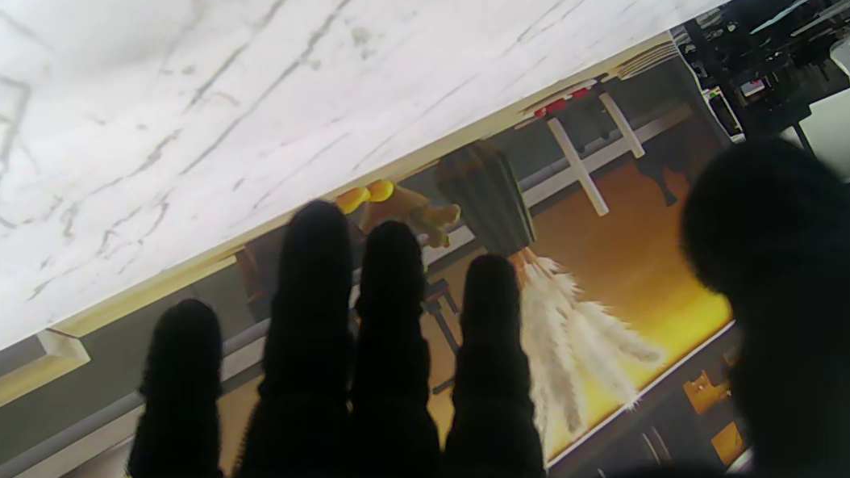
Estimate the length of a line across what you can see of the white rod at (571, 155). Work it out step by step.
True size ≈ 18.8 cm
Endpoints: (551, 119), (605, 214)
Size in pixels = √((605 − 551)² + (214 − 119)²) = 109 px
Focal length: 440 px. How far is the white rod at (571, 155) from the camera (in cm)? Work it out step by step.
Depth = focal length × true size ÷ size in pixels = 440 × 18.8 ÷ 109 = 75.9 cm
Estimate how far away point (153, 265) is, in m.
0.32
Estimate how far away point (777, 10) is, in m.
2.02
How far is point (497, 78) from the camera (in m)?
0.31
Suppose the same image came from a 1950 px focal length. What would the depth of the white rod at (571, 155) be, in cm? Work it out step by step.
Depth = focal length × true size ÷ size in pixels = 1950 × 18.8 ÷ 109 = 336.3 cm
